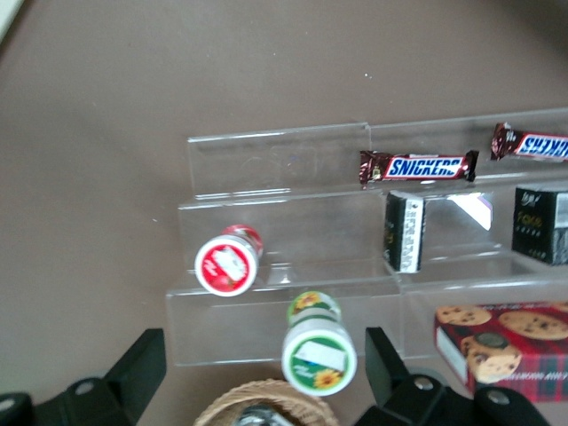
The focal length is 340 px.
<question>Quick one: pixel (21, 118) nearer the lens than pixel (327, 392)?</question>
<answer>No.</answer>
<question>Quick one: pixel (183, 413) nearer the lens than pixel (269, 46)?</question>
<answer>No.</answer>
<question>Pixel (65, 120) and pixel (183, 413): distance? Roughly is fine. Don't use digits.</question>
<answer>Forty-six centimetres.</answer>
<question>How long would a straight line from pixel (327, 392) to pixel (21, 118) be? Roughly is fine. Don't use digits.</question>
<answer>Fifty-two centimetres.</answer>
